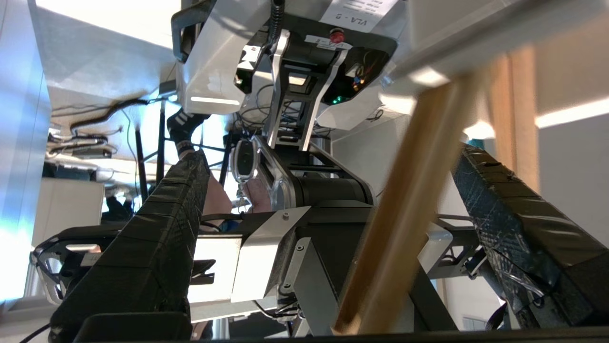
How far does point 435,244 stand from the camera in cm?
50.9

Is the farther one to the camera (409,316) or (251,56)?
(251,56)

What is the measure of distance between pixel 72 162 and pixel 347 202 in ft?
6.828

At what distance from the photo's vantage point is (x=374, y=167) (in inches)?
61.44

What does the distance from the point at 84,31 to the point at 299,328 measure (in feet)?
3.118

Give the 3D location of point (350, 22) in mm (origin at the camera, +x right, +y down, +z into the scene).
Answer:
(88, -281, 565)

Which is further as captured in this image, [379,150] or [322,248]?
[379,150]

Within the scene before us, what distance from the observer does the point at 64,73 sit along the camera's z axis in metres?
1.040

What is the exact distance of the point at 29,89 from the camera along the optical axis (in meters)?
0.738

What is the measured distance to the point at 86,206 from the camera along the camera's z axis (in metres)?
2.070

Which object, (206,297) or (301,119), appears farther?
(301,119)

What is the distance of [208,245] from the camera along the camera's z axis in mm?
401

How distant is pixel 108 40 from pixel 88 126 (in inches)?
28.47

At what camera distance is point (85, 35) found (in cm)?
86.9

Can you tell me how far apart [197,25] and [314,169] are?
13.83 inches

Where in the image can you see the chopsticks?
(404, 210)

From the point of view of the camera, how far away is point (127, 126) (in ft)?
4.796

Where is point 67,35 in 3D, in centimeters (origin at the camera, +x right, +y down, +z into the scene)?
(-65.7, -39.4, 86.5)
